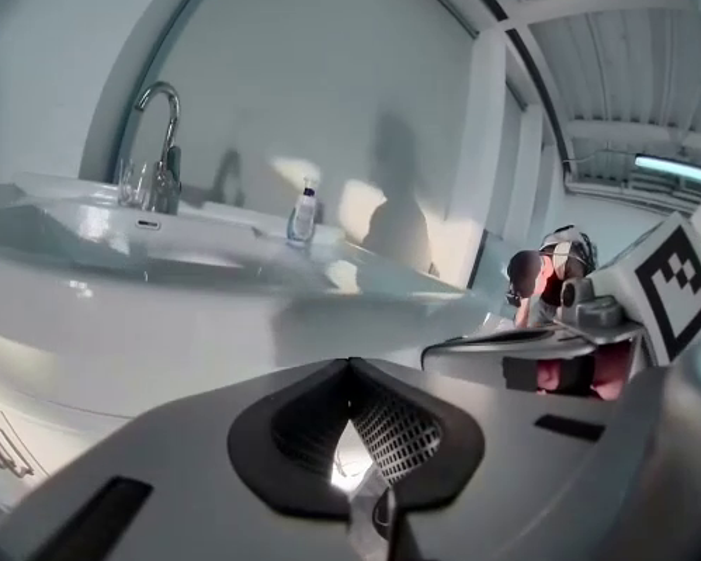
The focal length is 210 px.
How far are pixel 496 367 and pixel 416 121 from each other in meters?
1.087

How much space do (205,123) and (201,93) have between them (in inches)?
3.81

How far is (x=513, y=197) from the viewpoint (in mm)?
1549

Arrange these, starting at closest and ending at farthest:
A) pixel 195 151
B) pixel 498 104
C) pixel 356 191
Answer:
pixel 195 151
pixel 356 191
pixel 498 104

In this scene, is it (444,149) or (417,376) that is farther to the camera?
(444,149)

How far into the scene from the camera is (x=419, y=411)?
0.068 metres

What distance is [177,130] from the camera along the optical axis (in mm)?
407

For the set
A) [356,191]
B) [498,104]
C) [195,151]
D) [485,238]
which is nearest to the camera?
[195,151]

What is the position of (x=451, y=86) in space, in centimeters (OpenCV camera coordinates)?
(58.5, -108.8, 85.3)

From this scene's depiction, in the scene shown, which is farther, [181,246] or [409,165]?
[409,165]

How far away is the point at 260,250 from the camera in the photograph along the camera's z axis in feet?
1.398

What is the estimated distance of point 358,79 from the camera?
2.012 feet

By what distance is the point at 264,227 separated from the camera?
50.0cm

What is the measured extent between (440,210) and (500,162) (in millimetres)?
932

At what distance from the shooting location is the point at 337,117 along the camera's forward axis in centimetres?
63.5

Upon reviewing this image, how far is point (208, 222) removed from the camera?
369mm

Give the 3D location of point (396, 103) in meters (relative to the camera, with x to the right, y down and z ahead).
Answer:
(0.206, -0.765, 0.731)

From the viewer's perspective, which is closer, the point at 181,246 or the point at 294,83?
the point at 181,246

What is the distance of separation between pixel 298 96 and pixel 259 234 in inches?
20.04

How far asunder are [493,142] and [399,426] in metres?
1.469

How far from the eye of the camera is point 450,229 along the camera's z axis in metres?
1.111

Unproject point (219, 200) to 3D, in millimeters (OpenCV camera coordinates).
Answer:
(-391, -234, 544)

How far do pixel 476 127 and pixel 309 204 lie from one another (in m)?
1.188
